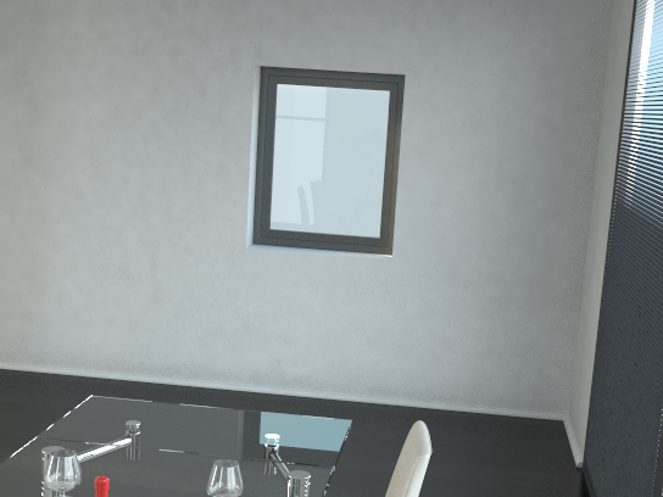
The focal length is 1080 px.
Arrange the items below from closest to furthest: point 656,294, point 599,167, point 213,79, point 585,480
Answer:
point 656,294 → point 585,480 → point 599,167 → point 213,79

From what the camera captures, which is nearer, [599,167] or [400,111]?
[599,167]

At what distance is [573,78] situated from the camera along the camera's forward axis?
628cm

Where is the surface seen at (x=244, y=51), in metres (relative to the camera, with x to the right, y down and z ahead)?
(-0.52, -1.16, 6.51)

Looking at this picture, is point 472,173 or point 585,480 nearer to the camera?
point 585,480

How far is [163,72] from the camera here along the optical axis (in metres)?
6.59

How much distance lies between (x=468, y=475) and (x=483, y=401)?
47.7 inches

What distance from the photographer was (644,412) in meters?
3.98

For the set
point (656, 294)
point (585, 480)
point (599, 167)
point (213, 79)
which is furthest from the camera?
point (213, 79)

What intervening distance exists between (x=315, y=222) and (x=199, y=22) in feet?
4.55

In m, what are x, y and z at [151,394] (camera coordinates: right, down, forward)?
(-1.09, 0.89, 6.56)

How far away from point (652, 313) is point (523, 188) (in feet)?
7.98

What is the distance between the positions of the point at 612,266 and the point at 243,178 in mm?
2418

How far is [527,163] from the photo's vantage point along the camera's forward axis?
251 inches

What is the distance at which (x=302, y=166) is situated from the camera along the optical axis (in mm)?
6768

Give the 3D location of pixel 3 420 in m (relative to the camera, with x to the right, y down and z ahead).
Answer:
(-1.79, 0.94, 5.86)

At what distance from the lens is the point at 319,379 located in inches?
264

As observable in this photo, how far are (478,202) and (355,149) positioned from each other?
85 cm

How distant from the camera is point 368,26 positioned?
21.0 feet

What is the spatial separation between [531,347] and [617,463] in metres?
2.06

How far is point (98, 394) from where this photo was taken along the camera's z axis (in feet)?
21.3

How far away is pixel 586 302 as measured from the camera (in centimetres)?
612
